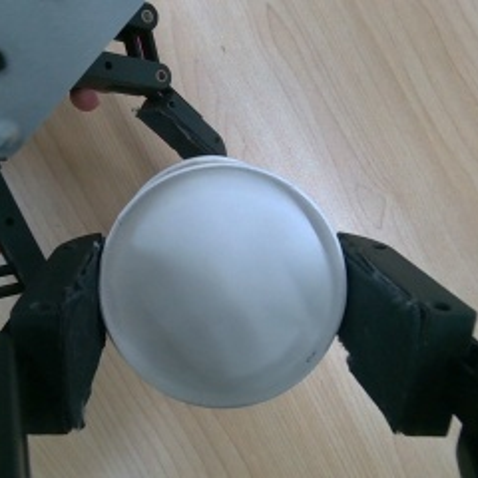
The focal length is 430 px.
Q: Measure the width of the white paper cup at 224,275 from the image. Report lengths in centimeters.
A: 5.0 cm
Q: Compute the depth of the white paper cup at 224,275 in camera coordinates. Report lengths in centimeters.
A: 8.8 cm
